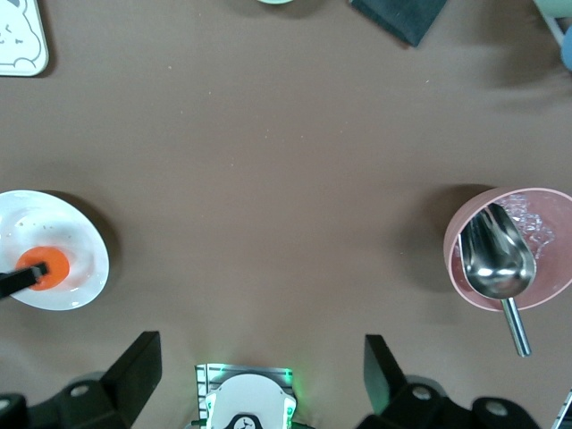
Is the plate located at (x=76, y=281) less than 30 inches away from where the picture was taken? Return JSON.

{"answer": true}

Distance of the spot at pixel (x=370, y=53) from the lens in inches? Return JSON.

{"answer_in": 19.3}

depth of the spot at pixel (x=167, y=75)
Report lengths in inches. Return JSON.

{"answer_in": 19.9}

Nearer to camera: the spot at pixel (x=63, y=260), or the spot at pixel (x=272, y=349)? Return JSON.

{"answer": "spot at pixel (x=63, y=260)"}

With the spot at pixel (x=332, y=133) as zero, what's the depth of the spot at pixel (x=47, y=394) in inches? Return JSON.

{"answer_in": 8.4}

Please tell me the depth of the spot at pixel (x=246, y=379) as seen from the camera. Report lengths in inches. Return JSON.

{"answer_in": 26.8}

